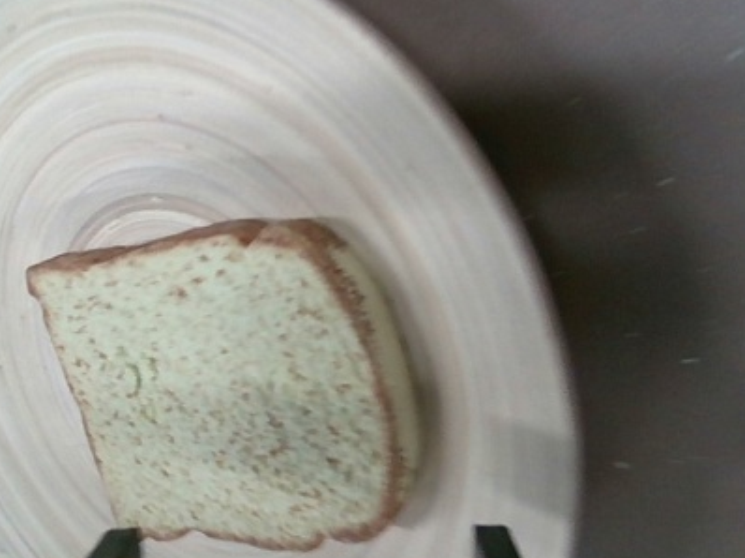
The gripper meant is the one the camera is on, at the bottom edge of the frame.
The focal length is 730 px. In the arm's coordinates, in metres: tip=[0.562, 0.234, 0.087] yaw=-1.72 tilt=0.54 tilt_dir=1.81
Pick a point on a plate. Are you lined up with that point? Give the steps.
Plate: at (107, 81)
Spot straight below the gripper: (414, 435)
Error right in the image ≈ -0.110 m
Error up in the image ≈ 0.100 m
Image right, in the arm's axes = (cos(yaw), sin(yaw)) = (cos(-1.72), sin(-1.72)) = (-0.149, -0.989)
Image up, in the arm's axes = (-sin(yaw), cos(yaw)) = (0.989, -0.149)
Move = error right * image right + error up * image up = -0.110 * (-0.149, -0.989) + 0.100 * (0.989, -0.149) = (0.115, 0.094) m
Target = tip + move = (0.562, 0.234) + (0.115, 0.094) = (0.677, 0.328) m
Length of the move = sqrt(0.115^2 + 0.094^2) = 0.149 m
Lined up (within 0.02 m)? 0.149 >= 0.02, so no
